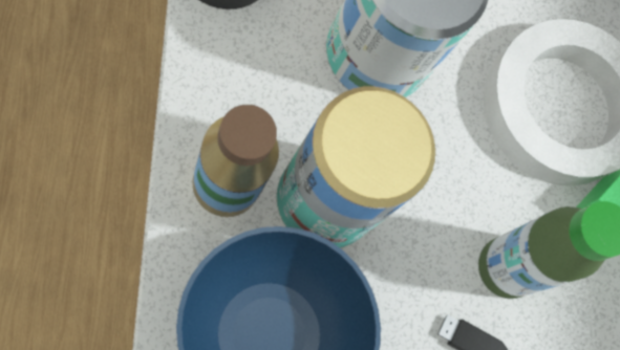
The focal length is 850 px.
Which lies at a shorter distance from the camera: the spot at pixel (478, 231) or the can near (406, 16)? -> can near (406, 16)
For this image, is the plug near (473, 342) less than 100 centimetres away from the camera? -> Yep
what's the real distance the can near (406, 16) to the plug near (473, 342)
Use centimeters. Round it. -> 21
